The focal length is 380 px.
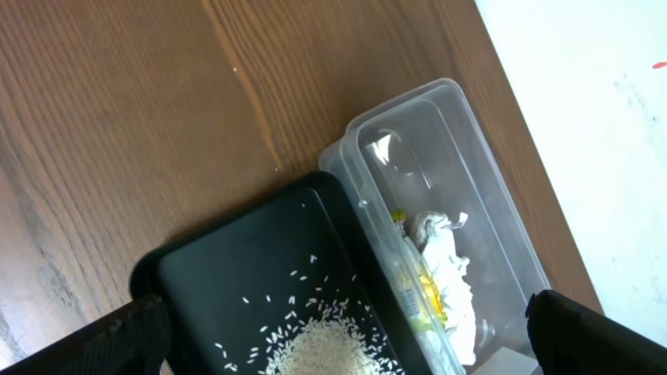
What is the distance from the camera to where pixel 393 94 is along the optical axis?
43.2cm

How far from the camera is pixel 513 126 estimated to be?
0.507 metres

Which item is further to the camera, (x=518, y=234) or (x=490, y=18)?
(x=490, y=18)

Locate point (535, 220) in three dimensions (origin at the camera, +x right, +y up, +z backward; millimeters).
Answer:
(275, -45, -505)

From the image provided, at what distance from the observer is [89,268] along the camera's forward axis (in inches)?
11.83

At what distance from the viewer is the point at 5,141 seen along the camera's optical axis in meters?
0.287

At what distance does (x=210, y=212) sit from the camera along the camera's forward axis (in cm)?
34.0

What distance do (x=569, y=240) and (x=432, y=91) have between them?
0.351 meters

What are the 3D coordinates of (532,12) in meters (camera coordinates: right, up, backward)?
(0.243, 0.214, -0.446)

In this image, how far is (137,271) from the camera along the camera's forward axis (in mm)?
306

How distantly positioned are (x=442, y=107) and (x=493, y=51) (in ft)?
0.693

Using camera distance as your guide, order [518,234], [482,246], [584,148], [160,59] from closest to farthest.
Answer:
1. [160,59]
2. [518,234]
3. [482,246]
4. [584,148]

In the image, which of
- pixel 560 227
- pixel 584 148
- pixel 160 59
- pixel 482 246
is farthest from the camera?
pixel 560 227

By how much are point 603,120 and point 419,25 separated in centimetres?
24.8

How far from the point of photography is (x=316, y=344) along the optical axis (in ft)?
1.193

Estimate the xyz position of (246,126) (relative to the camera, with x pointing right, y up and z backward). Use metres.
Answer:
(-0.082, 0.058, -0.360)

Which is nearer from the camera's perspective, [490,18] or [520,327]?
[520,327]

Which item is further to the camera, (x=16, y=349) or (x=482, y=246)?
(x=482, y=246)

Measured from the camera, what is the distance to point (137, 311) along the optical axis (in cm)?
8.7

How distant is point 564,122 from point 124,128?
0.498 m

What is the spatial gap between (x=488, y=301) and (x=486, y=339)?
4.4 centimetres

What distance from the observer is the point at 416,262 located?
37.1 centimetres

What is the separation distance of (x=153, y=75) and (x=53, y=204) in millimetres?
131
